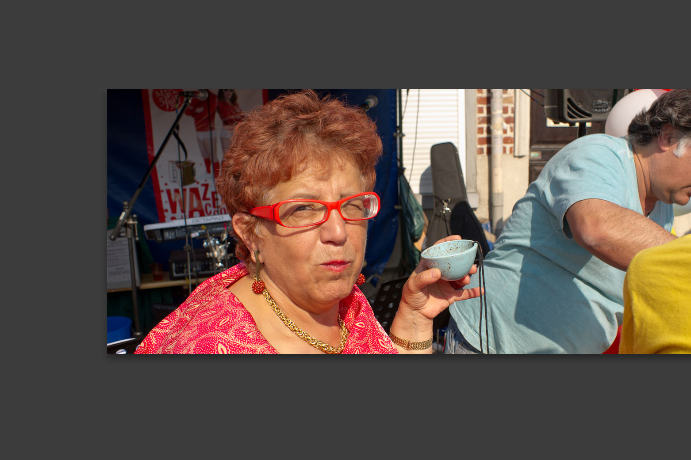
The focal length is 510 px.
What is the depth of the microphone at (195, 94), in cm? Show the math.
Edge pixels: (179, 95), (208, 94)
True size across the line of sight: about 19.4 cm
Size in pixels = sqrt((208 - 179)^2 + (95 - 94)^2) = 29 px
Depth = focal length * true size / size in pixels = 510 * 19.4 / 29 = 341.2 cm
